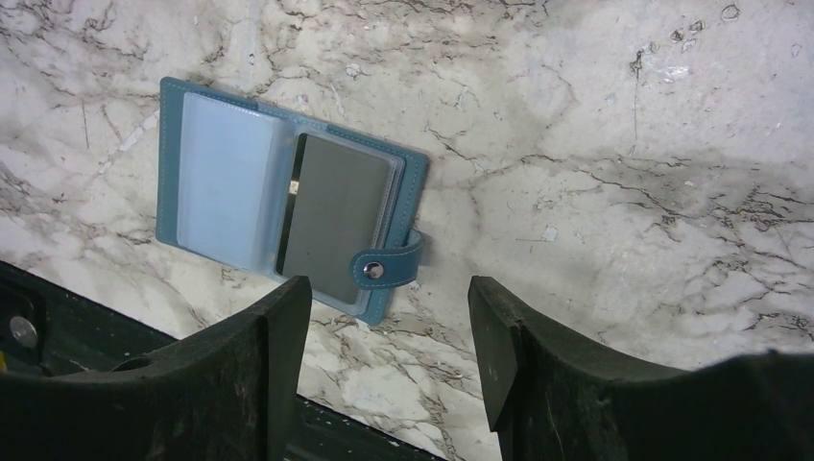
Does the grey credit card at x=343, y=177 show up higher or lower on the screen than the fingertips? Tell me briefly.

In the picture, the grey credit card at x=343, y=177 appears higher than the fingertips.

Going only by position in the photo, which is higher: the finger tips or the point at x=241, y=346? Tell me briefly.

The finger tips are higher in the photo.

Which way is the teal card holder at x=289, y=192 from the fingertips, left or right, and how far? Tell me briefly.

0.059 metres left.

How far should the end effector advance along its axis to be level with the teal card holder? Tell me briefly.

That'd be 0.084 metres.

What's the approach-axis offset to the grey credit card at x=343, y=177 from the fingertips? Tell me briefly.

Looks like 0.082 metres.

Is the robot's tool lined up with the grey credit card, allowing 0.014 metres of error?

no

